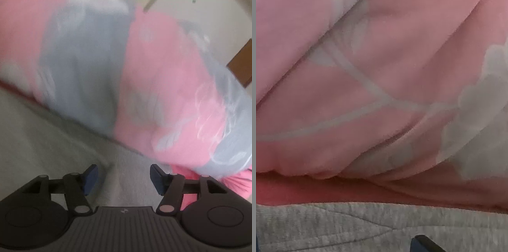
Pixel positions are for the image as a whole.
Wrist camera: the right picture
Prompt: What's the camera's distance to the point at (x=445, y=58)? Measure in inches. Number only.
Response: 6.0

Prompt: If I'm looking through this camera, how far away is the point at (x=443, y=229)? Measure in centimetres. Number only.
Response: 17.0

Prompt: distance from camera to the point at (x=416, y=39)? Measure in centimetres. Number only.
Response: 14.6

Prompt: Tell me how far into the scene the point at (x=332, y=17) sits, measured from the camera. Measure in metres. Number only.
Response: 0.137

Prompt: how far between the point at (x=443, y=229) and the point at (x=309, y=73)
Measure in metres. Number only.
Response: 0.104

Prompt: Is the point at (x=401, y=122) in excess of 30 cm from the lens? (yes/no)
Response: no

